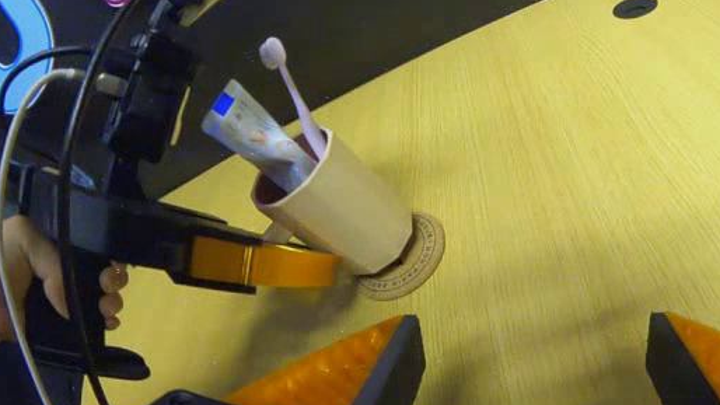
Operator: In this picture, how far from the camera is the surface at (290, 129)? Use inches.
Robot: about 27.2 in
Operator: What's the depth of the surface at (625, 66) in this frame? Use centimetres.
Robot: about 32.2 cm
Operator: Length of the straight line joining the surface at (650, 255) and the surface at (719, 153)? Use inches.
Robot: about 3.7 in
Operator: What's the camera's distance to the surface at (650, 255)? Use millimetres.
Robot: about 212 mm
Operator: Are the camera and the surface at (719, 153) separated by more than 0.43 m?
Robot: no
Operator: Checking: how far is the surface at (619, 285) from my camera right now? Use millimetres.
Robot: about 216 mm
